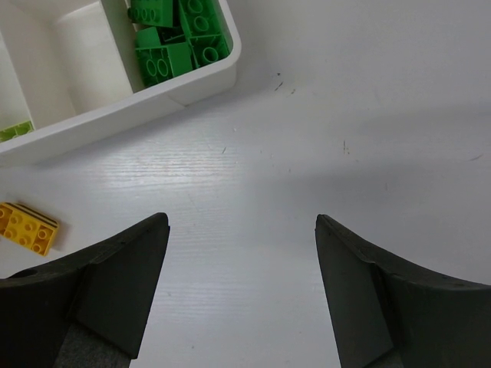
Prompt: my fingertips and the white tray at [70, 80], less than 500 mm apart? Write 1 for yes and 0 for no.
Response: 1

